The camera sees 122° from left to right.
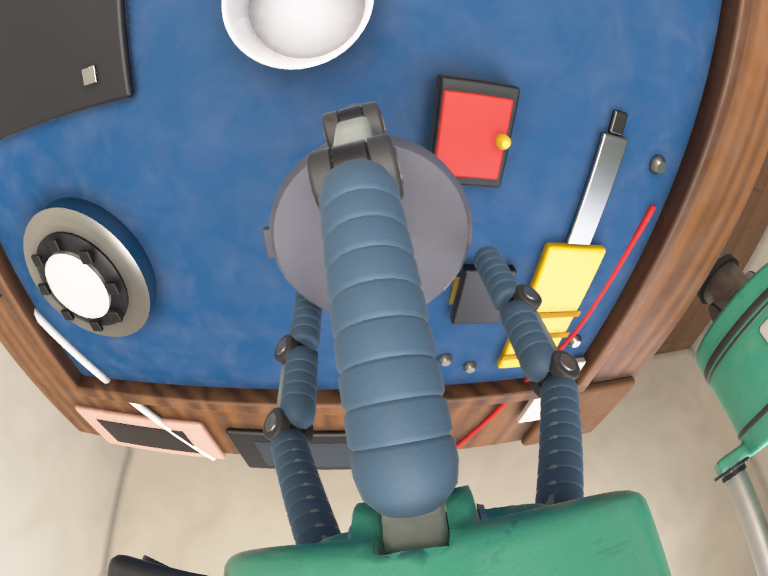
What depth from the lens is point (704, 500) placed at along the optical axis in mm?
1159

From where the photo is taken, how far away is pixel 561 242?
362mm

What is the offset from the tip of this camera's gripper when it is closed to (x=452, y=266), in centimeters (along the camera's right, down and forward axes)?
(3.2, 1.3, 0.1)

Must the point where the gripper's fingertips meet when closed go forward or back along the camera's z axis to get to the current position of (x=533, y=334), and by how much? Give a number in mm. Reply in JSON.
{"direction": "back", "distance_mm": 33}

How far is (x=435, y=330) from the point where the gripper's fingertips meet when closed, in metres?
0.279

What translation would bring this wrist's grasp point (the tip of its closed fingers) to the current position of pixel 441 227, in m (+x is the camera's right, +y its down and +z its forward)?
(0.025, -0.004, -0.011)

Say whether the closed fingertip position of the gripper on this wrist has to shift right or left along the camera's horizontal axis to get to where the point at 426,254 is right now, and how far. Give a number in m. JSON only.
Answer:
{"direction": "right", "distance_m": 0.019}

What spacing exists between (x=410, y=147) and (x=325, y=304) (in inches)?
3.52

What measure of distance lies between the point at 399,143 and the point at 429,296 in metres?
0.079

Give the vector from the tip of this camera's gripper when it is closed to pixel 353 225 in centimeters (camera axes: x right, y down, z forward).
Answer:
(-0.7, 1.3, -11.7)

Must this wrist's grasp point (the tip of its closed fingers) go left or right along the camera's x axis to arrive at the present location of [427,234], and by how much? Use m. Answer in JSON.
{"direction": "right", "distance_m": 0.019}

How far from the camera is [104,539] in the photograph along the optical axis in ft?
3.082

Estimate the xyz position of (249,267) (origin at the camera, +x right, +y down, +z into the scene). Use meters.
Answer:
(-0.138, -0.021, 0.350)

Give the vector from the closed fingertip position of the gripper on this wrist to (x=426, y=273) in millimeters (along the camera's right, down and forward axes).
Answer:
(19, 16, 3)

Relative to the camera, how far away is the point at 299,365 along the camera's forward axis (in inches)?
6.16

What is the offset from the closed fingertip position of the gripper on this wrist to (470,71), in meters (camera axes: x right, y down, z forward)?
(0.067, -0.147, 0.069)

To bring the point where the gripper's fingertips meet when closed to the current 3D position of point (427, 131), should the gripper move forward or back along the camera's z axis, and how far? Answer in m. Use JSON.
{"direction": "forward", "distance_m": 0.102}

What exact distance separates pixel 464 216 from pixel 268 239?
0.093 meters

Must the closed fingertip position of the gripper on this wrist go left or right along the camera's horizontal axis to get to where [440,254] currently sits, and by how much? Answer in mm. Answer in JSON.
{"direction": "right", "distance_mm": 26}

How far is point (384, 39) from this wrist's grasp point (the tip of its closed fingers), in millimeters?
169
